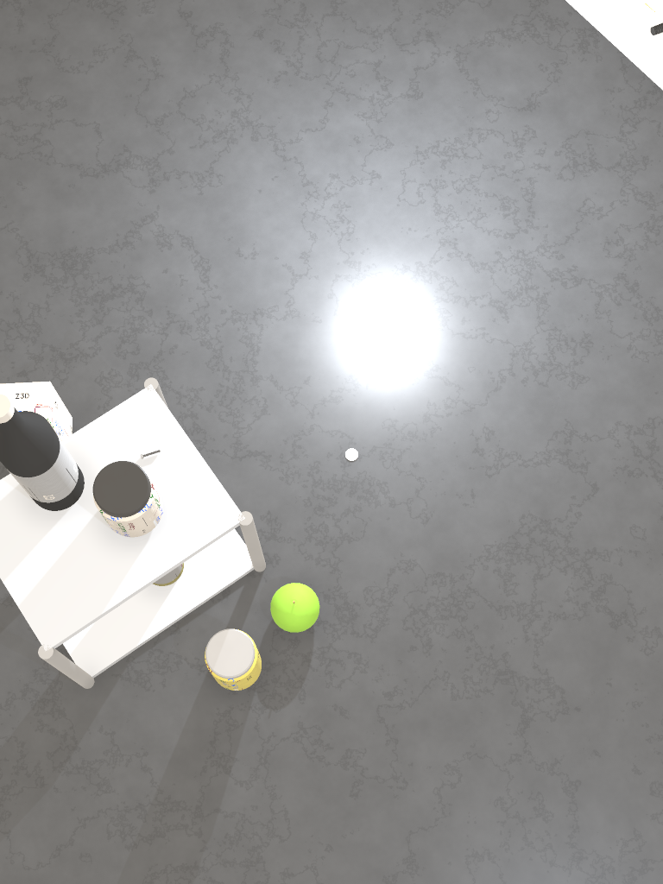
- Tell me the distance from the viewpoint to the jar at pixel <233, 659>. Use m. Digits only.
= 1.76
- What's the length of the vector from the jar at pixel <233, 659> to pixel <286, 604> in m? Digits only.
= 0.13
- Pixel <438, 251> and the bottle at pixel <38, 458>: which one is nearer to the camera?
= bottle at pixel <38, 458>
